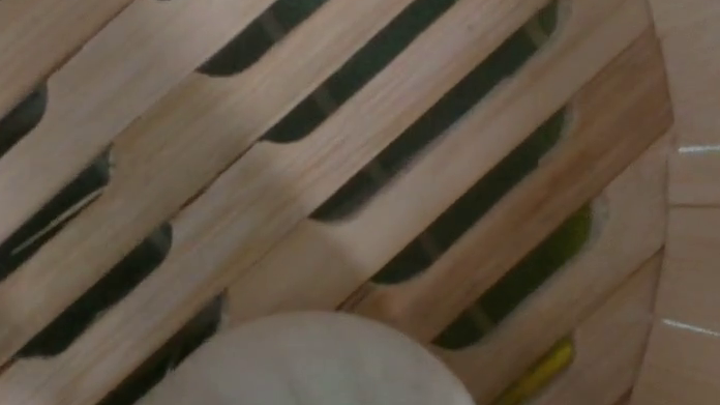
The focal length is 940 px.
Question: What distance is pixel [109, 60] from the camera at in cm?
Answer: 14.8 cm

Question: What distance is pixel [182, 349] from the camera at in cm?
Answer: 14.9 cm

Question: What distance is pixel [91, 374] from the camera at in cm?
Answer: 14.6 cm

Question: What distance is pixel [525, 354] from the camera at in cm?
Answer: 15.7 cm

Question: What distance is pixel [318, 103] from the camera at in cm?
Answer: 15.6 cm

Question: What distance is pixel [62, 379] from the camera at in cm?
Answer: 14.5 cm

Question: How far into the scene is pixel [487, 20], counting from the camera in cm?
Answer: 16.0 cm

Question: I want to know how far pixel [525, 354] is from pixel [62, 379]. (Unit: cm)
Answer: 7.6 cm

